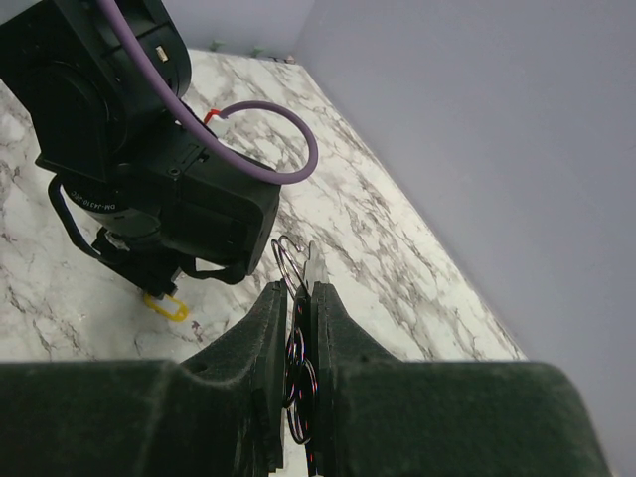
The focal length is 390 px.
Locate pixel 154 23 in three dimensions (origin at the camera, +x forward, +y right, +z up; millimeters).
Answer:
(197, -85, 111)

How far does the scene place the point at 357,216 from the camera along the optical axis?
2.201ft

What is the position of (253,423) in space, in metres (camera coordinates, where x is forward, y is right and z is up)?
(0.063, -0.011, -0.029)

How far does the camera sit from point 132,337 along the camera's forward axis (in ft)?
1.24

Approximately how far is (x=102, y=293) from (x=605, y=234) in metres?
0.66

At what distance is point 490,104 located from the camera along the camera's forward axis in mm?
645

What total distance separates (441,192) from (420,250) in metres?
0.13

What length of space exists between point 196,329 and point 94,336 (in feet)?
0.31

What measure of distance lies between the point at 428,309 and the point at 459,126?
1.080 ft

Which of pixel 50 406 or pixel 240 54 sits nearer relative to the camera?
pixel 50 406

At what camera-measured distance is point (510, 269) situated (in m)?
0.67

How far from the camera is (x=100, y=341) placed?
0.36 meters

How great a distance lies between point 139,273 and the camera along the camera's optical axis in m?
0.32

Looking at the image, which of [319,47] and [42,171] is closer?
[42,171]

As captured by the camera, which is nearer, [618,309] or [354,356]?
[354,356]

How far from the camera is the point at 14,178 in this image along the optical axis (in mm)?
414

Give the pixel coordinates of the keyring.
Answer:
(284,253)

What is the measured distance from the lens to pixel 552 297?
2.071 ft
